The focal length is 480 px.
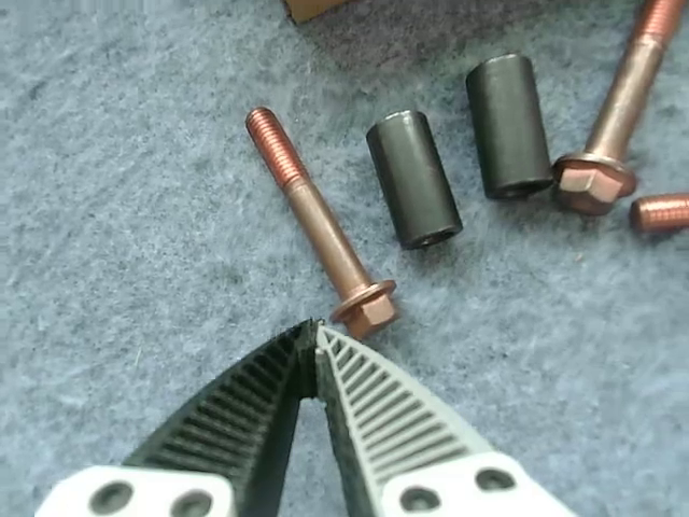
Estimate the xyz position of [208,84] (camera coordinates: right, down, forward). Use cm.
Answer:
(-4.4, -5.6, 15.7)

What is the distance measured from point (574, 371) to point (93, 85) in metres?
0.174

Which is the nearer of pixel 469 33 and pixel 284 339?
pixel 284 339

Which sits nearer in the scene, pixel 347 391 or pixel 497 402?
pixel 347 391

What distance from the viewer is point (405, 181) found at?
0.128 meters

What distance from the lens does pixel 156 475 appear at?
7.4 cm

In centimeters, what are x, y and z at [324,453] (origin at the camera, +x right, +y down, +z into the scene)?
(-0.6, 5.6, 13.9)

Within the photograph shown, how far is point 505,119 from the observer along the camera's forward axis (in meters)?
0.126

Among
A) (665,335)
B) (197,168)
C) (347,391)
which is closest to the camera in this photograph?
(347,391)

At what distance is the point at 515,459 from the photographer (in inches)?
5.13

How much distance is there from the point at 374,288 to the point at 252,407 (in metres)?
0.045

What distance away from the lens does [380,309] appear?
126 millimetres

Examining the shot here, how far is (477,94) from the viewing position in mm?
130

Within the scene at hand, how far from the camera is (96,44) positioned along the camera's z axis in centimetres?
16.5

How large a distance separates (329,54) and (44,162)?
0.335 feet

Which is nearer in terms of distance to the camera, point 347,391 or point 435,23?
point 347,391

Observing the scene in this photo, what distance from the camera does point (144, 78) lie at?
0.161m

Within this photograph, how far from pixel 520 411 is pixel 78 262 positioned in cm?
14.2

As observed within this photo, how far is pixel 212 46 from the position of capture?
15.8 cm

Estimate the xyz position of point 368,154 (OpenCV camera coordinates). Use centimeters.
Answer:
(0.7, -3.1, 14.6)

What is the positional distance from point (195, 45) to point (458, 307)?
118 millimetres

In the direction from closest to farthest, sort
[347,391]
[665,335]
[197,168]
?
[347,391] < [665,335] < [197,168]

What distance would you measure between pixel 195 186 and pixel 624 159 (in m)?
0.126
